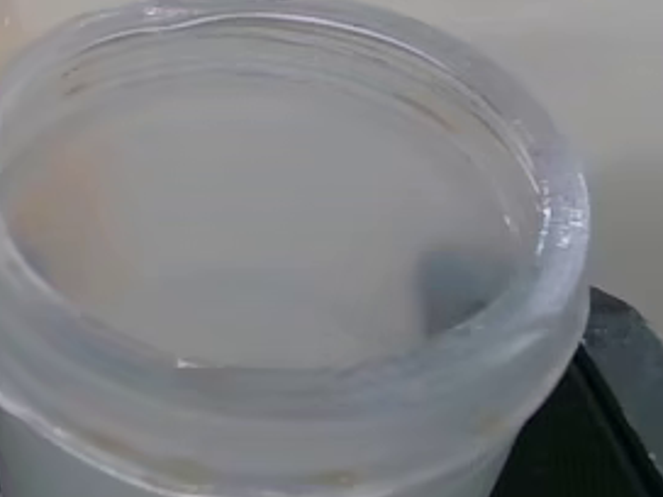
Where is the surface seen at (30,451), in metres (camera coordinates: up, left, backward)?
(-0.014, 0.021, -0.064)

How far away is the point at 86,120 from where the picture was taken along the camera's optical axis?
8.2cm

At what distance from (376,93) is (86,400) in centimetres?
4.0

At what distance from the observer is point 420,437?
0.209 ft

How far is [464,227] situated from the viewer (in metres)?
0.083

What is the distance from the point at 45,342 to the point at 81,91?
2.9 centimetres

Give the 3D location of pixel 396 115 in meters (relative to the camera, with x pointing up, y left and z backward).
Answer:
(0.012, -0.005, -0.086)

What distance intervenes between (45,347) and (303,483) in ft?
0.061

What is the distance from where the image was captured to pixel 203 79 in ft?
0.282

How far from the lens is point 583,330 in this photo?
2.94 inches

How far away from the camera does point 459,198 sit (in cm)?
8.4

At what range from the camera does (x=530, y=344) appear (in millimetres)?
68

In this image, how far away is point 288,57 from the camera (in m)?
0.086

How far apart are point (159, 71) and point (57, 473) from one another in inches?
1.49

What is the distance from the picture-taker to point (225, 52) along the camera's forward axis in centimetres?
8.6

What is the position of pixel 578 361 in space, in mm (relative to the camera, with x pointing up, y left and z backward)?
(-8, -18, -75)

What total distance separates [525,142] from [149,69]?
0.032 meters
